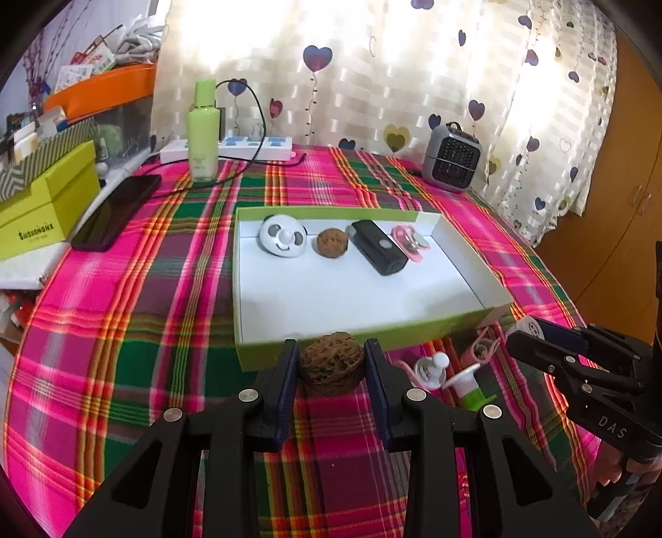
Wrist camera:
Input: If someone who confuses left with right were asked to point at the object on the left here, which would they point at, the white-and-green suction knob or the white panda gadget?
Output: the white-and-green suction knob
Input: To approach the white panda gadget from the side away from the phone, do I come in from the left or right, in the camera view?
Output: right
Input: Cropping in from just one edge, from which edge, top or bottom, would the pink clip survive longer than the green bottle at column 203, row 128?
Output: top
Input: To push the green bottle at column 203, row 128 toward the pink clip, should I put my hand on the right or left side of the green bottle at column 203, row 128, as seen from the camera?
Output: left
Input: On a slide of this picture viewed from its reverse side, which way from the power strip is the pink clip, left or right?
Output: left
Input: Suppose a hand passes sideways just in front of the lens, blocking the power strip earlier than the white-and-green suction knob. From which side, right or left, did it enter?
Output: left
